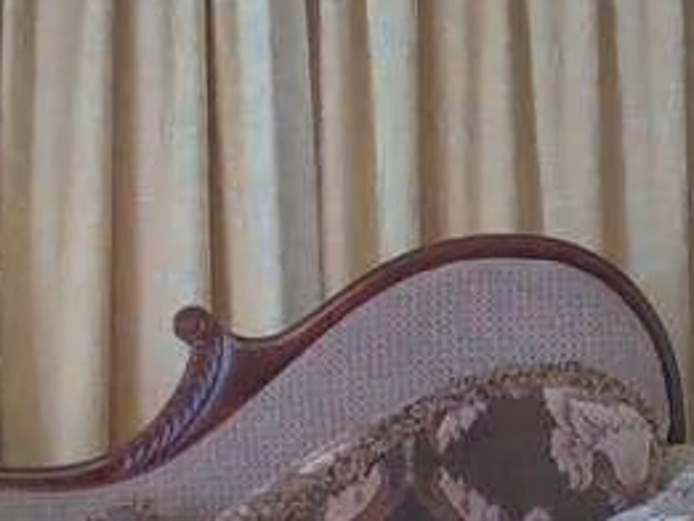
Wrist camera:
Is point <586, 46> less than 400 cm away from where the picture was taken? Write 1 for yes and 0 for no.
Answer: 1
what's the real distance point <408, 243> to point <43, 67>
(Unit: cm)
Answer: ~87.5 cm
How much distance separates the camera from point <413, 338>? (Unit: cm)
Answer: ~169.5 cm
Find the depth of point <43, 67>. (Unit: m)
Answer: ~2.286 m
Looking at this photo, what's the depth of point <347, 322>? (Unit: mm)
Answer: ~1744 mm
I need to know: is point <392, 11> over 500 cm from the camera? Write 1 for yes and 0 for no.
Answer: 0
